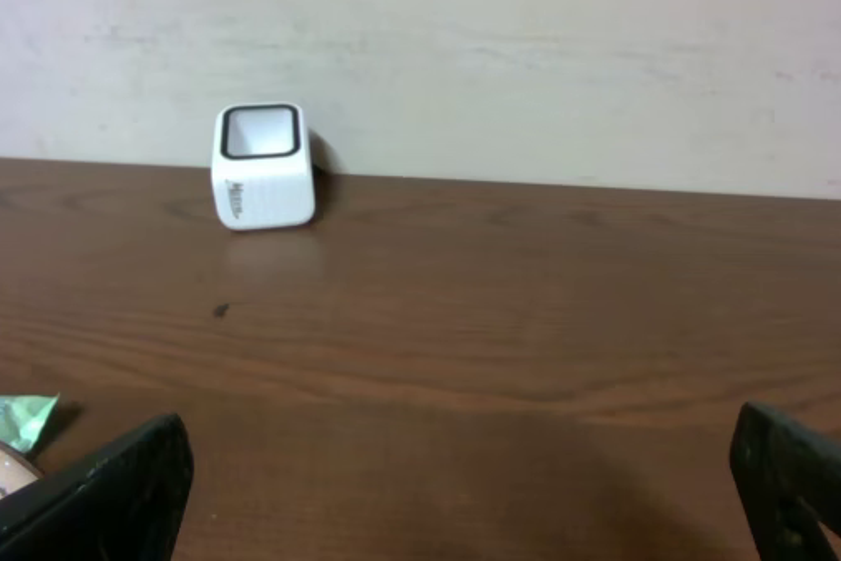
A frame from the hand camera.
Prompt: remaining TCP advance to the packet @ (4,419)?
Response: About 5.6 inches.

Prompt: Should the TCP slide left or right to align with the packet @ (4,419)?
Response: From what I can see, left.

